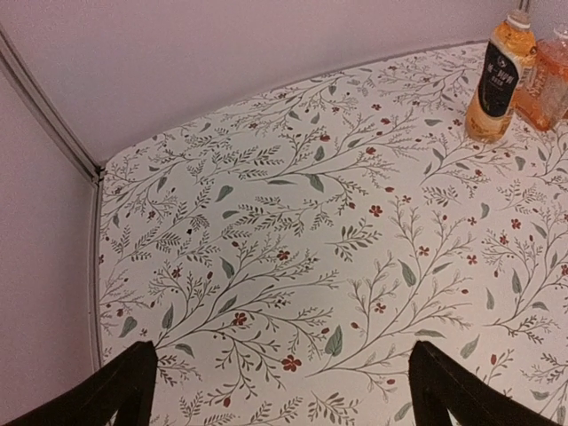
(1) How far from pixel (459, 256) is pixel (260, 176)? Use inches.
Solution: 11.3
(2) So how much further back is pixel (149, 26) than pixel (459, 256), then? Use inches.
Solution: 3.4
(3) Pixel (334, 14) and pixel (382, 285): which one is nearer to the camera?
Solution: pixel (382, 285)
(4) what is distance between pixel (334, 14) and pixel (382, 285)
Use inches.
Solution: 19.0
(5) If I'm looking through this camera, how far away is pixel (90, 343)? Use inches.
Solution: 13.7
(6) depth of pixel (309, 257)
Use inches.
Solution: 13.7
